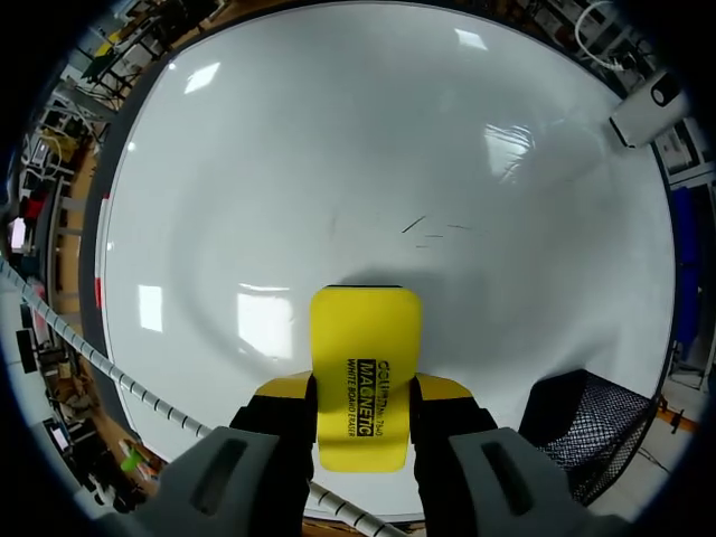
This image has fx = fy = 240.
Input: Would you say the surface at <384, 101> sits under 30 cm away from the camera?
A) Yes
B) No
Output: A
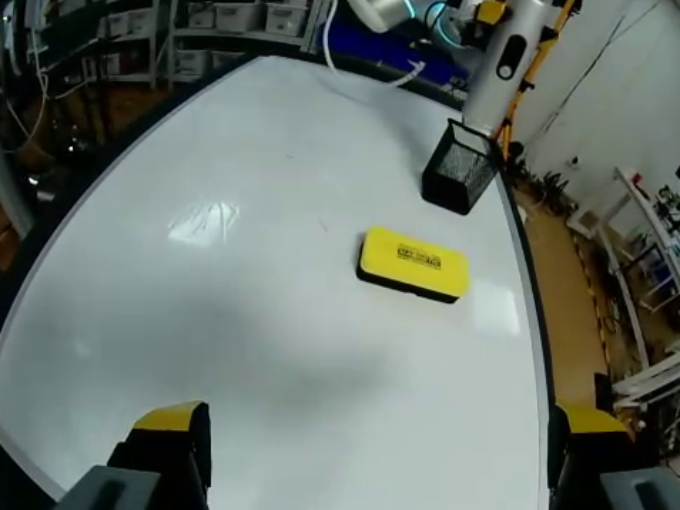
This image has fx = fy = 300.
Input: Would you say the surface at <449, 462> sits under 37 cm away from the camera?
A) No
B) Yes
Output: B
